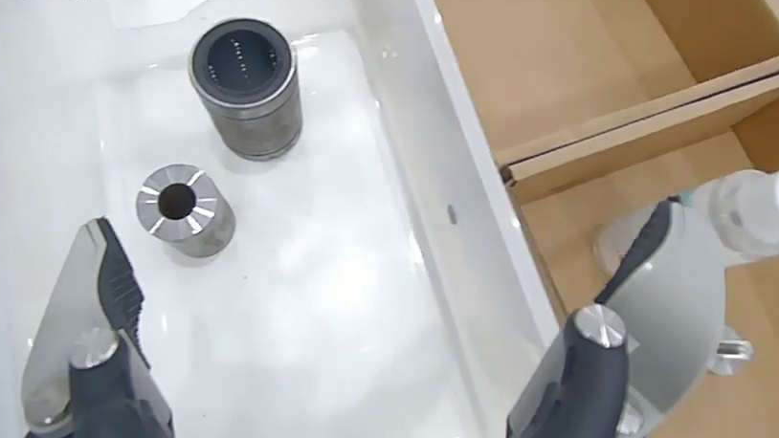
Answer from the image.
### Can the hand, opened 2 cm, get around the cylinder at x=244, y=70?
No

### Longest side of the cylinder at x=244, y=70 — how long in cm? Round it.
Approximately 8 cm

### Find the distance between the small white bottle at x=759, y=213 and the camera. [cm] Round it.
Approximately 17 cm

